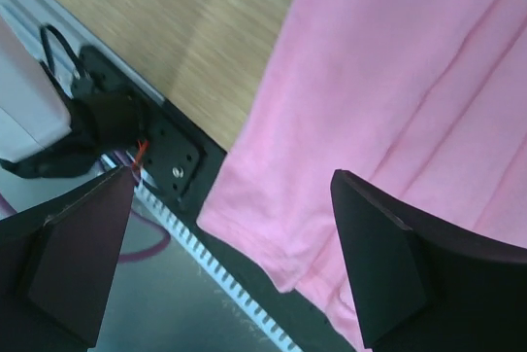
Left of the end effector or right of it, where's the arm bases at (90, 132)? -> left
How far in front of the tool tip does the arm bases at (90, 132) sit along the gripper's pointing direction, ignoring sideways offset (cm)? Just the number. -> 12.7
